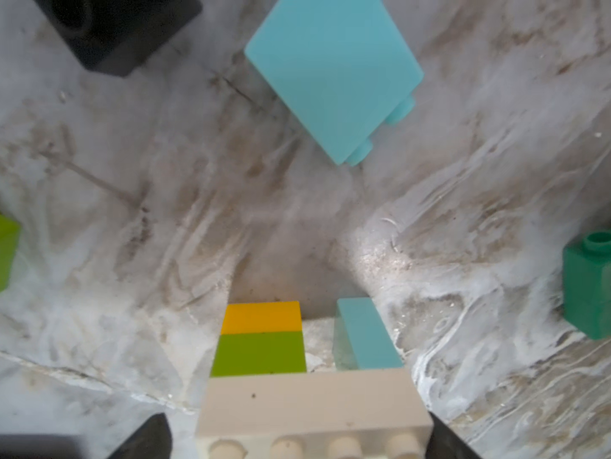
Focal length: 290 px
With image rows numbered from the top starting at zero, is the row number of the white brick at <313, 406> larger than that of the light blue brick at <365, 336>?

yes

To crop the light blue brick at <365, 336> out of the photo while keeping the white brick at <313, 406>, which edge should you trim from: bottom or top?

top

